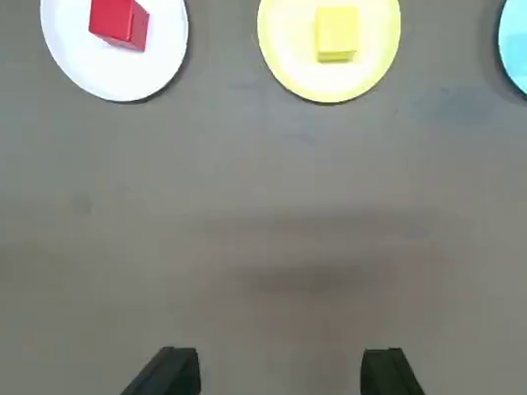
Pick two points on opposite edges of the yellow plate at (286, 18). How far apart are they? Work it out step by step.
Actual size ≈ 17.8 cm
Edge pixels: (261, 50), (396, 50)
Size in the image = 396 − 261 = 135 px
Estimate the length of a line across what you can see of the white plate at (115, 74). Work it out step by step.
Actual size ≈ 17.6 cm
Edge pixels: (49, 49), (185, 49)
Size in the image = 185 − 49 = 136 px
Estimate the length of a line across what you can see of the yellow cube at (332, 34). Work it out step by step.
Actual size ≈ 5.0 cm
Edge pixels: (315, 34), (357, 34)
Size in the image = 357 − 315 = 42 px
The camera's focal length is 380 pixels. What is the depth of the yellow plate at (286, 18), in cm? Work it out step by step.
Depth = focal length × actual size / size in the image = 380 × 17.8 / 135 = 50.1 cm
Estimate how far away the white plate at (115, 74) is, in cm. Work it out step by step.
Depth = focal length × actual size / size in the image = 380 × 17.6 / 136 = 49.2 cm
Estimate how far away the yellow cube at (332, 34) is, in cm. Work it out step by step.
Depth = focal length × actual size / size in the image = 380 × 5.0 / 42 = 45.2 cm
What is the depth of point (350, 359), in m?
0.62
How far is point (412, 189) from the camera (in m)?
0.55
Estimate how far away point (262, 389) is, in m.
0.63
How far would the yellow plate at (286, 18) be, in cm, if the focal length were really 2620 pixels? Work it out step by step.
Depth = focal length × actual size / size in the image = 2620 × 17.8 / 135 = 345.5 cm
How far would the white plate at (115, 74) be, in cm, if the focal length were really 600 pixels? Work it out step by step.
Depth = focal length × actual size / size in the image = 600 × 17.6 / 136 = 77.6 cm
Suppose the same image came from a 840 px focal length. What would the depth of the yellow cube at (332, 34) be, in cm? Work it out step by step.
Depth = focal length × actual size / size in the image = 840 × 5.0 / 42 = 100.0 cm
